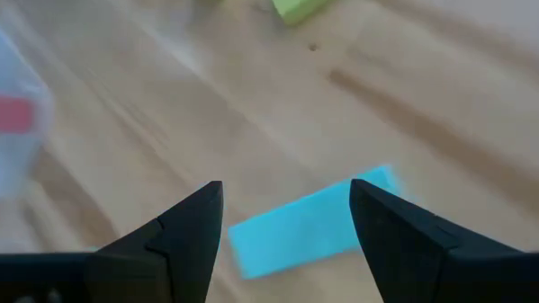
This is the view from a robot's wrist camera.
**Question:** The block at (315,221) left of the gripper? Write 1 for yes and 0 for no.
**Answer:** 0

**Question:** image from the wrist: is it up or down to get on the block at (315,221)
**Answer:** Down.

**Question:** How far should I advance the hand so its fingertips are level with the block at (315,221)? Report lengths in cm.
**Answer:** Around 2.2 centimeters.

